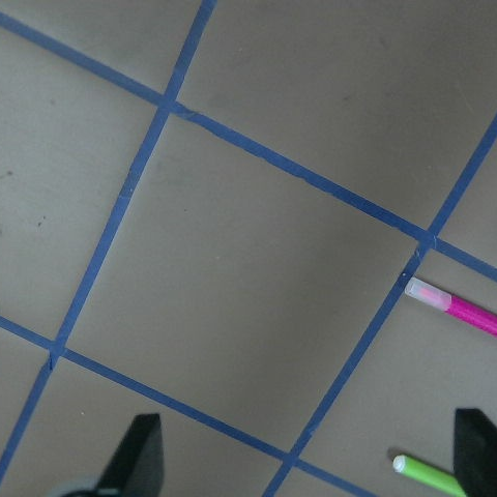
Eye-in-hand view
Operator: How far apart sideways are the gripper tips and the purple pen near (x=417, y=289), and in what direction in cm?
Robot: 11.1 right
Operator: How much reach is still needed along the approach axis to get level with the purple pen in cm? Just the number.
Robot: 24.2
